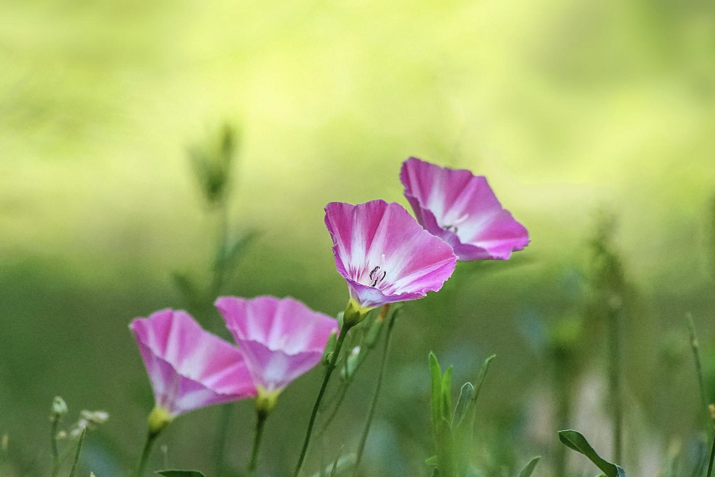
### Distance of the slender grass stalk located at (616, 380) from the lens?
27.7 cm

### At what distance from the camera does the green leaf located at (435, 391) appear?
21.4 cm

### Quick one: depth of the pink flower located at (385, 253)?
22.7 cm

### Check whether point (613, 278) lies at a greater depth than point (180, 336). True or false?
true

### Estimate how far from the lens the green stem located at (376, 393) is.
22.1 cm

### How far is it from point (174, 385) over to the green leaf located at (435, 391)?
5.9 cm

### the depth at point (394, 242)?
22.6 cm

